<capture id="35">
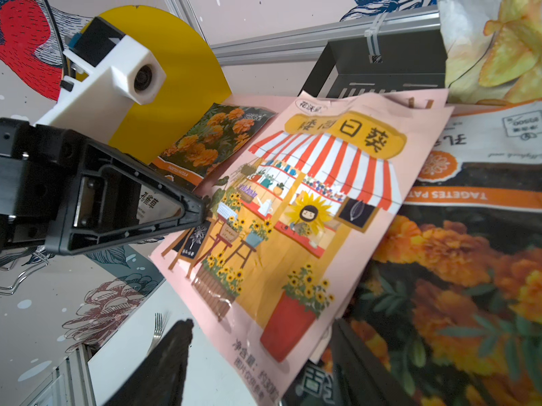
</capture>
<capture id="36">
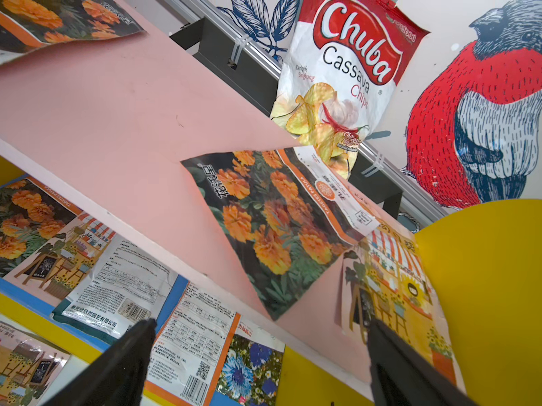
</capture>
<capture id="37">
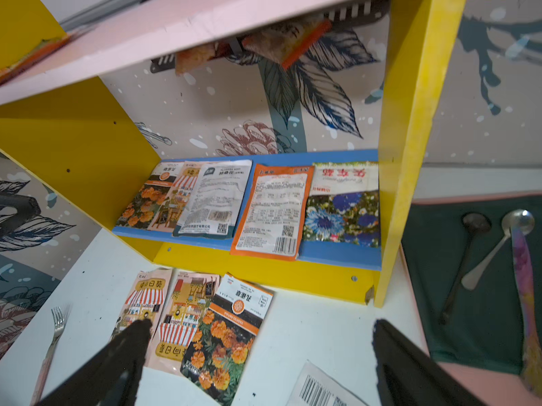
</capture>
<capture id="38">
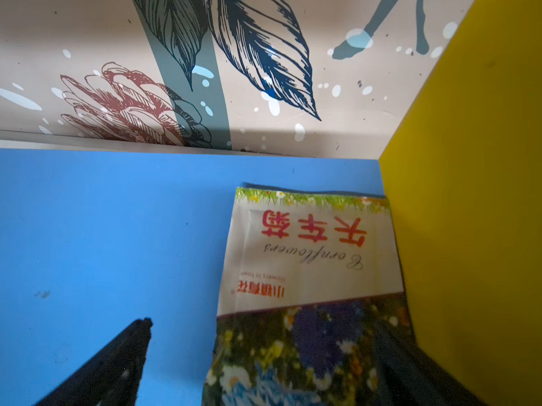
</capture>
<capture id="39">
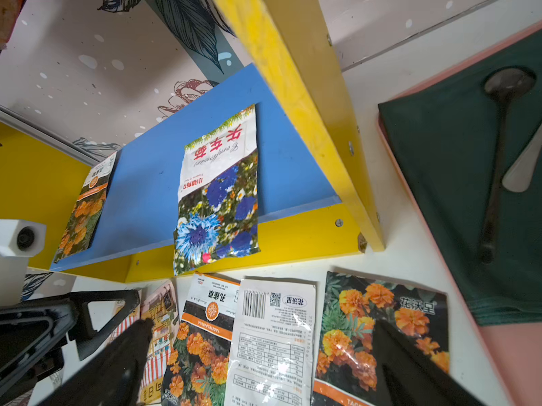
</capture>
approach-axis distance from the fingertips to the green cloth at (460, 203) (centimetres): 14.2
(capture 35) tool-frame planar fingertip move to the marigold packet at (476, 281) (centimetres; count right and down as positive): +8.9, -1.8
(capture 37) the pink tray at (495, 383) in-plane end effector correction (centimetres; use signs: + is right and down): +29.3, +22.8
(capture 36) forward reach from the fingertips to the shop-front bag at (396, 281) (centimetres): 8.7
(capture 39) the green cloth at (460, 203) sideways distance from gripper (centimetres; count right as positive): +20.1
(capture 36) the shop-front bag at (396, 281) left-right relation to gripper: right
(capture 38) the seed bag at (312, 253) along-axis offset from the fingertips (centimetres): 4.9
